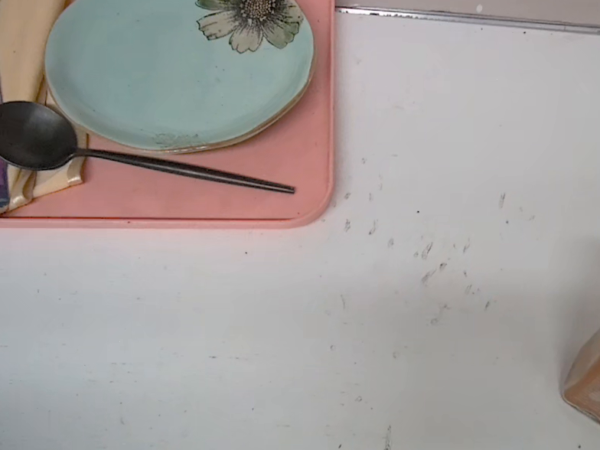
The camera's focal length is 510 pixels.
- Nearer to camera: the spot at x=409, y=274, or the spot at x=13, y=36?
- The spot at x=409, y=274.
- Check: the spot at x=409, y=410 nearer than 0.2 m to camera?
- No.
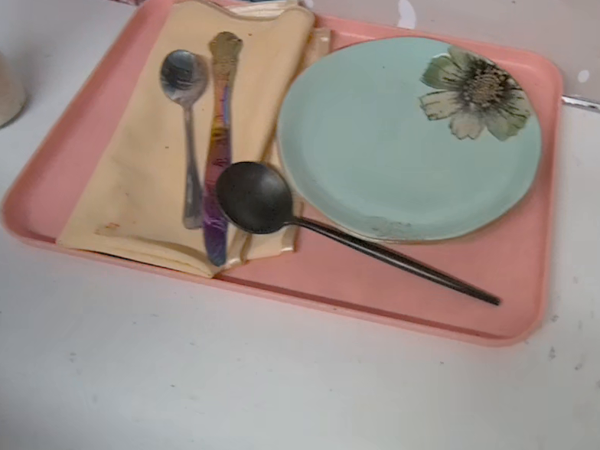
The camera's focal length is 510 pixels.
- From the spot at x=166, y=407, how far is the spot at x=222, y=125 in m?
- 0.209 m.
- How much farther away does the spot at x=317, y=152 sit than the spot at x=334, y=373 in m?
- 0.085 m.
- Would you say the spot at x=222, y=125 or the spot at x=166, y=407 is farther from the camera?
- The spot at x=222, y=125.
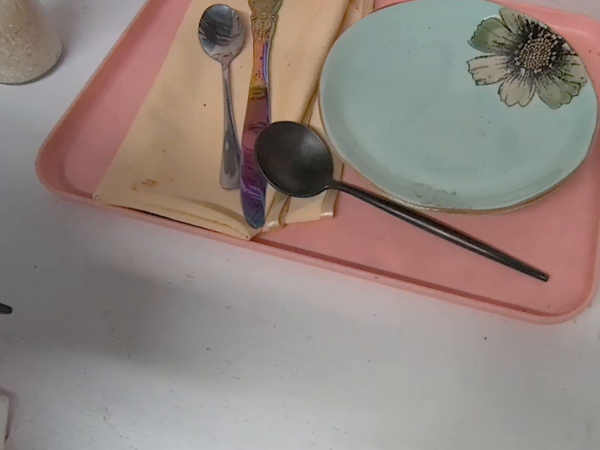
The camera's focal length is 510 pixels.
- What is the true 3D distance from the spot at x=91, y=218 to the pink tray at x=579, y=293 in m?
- 0.324 m.
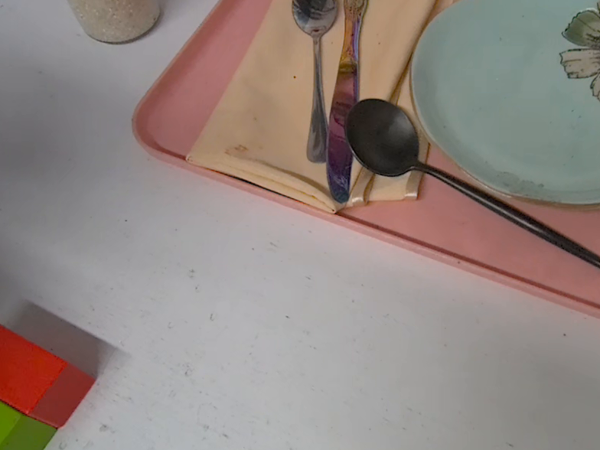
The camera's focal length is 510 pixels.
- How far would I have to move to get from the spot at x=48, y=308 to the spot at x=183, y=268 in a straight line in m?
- 0.081 m.
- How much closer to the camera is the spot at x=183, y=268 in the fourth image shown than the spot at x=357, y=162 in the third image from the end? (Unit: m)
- 0.053 m.
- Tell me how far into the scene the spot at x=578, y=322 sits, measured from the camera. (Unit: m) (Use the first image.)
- 0.312 m.
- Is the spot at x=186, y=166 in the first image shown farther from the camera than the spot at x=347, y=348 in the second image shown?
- Yes.
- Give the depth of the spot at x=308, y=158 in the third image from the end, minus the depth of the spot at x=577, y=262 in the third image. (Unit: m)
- 0.091 m.
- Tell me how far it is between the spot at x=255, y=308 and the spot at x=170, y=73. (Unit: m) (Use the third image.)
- 0.195 m.
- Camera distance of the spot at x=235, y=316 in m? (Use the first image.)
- 0.338 m.
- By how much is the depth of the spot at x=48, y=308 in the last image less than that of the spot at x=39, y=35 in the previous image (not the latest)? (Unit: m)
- 0.110 m.
